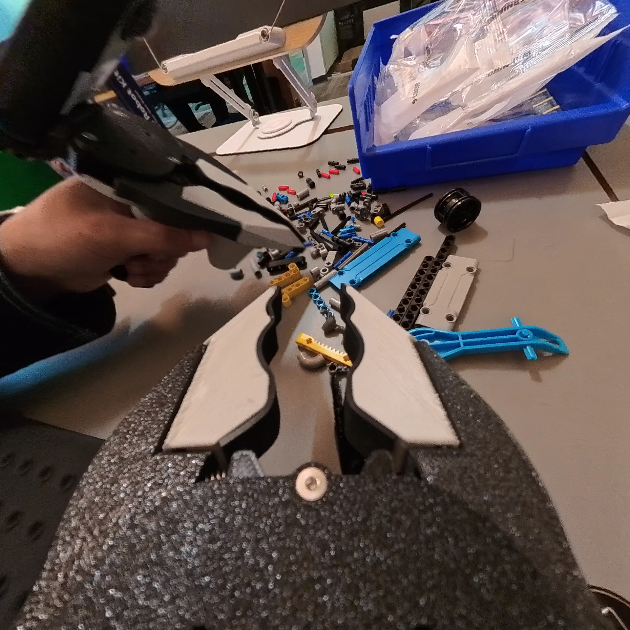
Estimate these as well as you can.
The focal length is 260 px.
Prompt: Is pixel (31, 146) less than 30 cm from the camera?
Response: yep

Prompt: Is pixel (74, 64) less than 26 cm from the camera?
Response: yep

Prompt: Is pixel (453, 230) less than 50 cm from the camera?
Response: yep

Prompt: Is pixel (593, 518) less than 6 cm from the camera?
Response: nope

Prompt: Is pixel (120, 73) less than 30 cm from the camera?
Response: nope

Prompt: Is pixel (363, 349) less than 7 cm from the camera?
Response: nope

